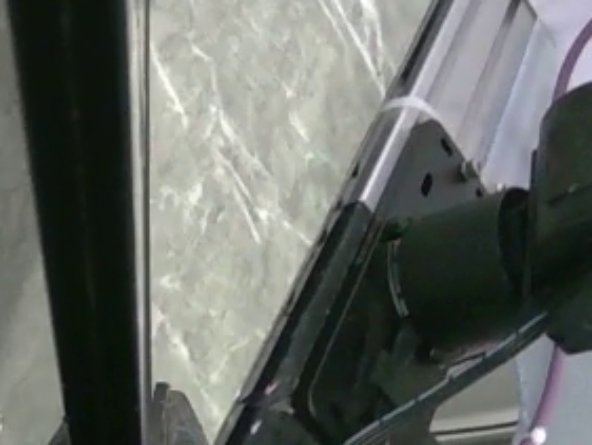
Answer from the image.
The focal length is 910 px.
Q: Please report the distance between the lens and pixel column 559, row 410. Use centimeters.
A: 51.4 cm.
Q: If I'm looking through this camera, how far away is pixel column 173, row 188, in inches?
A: 13.5 in.
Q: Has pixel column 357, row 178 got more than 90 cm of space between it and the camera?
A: No.
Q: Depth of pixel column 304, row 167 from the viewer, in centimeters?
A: 41.0 cm.
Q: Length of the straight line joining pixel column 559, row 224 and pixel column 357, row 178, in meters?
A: 0.124 m.
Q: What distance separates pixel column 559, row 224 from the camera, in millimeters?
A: 331 mm.
